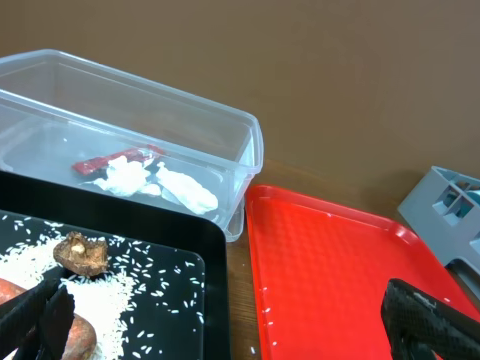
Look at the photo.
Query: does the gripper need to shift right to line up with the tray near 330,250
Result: Yes
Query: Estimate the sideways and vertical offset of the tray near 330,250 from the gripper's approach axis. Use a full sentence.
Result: To center the tray near 330,250 on the tool axis, the gripper moves 13.3cm right and 20.1cm down.
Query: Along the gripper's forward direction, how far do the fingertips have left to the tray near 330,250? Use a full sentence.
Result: Along the gripper's pointing direction, the tray near 330,250 lies ahead of the fingertips by 27.7cm.
